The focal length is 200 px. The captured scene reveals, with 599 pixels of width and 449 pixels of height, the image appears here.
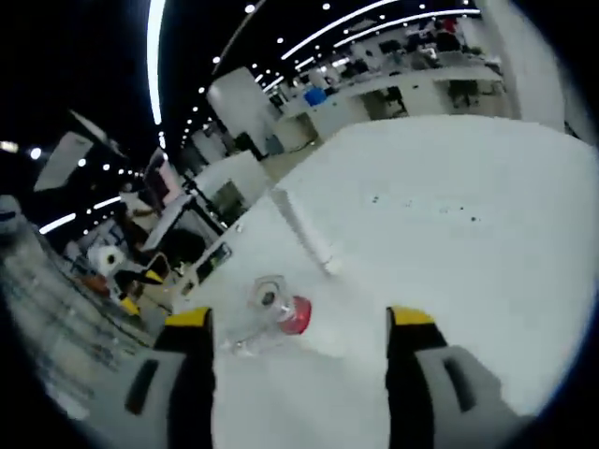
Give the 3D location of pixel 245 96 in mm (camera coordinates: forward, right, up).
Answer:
(3741, -1256, 2931)

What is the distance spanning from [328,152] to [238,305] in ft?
2.194

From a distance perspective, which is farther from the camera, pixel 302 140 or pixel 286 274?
pixel 302 140

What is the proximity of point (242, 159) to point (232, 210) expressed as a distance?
593 millimetres

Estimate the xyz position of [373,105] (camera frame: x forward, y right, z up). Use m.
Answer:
(2.394, 1.105, 1.761)

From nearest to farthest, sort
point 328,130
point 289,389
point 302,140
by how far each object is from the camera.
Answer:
point 289,389
point 328,130
point 302,140

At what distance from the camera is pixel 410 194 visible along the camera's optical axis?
371 mm

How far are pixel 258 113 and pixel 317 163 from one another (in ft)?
13.454

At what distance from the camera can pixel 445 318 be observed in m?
0.176

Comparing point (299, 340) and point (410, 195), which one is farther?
point (410, 195)

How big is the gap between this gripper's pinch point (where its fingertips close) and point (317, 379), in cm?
17.3

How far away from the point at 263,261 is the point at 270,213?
206mm

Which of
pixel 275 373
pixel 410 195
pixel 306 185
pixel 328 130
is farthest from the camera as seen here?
pixel 328 130

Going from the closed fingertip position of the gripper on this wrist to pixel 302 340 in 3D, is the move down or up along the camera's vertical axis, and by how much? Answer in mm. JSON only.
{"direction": "down", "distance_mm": 124}

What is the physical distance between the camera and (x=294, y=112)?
2968mm

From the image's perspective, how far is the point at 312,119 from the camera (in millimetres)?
2719

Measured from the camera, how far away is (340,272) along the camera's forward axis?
32.7 centimetres

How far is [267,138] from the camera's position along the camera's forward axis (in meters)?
4.089

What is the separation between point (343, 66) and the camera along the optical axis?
12.728ft

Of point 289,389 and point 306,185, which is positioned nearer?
point 289,389

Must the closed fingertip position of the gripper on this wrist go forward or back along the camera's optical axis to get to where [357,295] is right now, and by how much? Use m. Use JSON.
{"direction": "forward", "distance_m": 0.150}

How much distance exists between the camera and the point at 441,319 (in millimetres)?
179

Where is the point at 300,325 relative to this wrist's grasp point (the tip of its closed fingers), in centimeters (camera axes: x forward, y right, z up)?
(13.9, -1.0, -9.8)

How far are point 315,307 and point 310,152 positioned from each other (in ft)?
10.551

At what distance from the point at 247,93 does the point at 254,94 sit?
16.0 cm

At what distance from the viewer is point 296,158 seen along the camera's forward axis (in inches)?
129.65

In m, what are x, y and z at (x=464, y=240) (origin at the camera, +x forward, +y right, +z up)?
(0.230, 0.263, -0.029)
